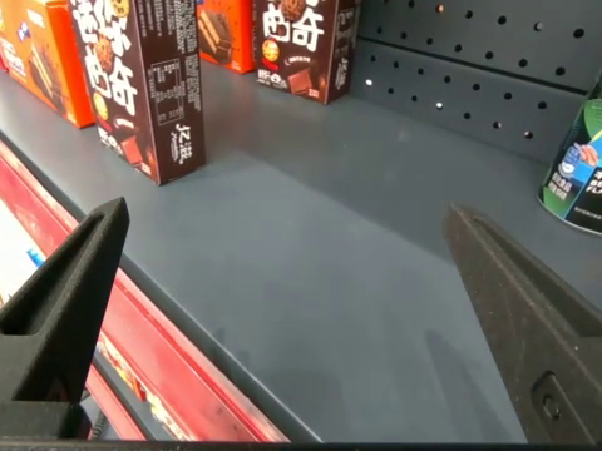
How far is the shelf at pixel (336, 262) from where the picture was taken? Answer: roughly 26.5 centimeters
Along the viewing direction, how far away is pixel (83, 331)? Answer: roughly 8.6 centimeters
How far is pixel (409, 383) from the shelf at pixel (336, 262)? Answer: roughly 8.5 centimeters
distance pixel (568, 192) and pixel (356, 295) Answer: roughly 18.5 centimeters
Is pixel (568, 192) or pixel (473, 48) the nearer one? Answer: pixel (568, 192)
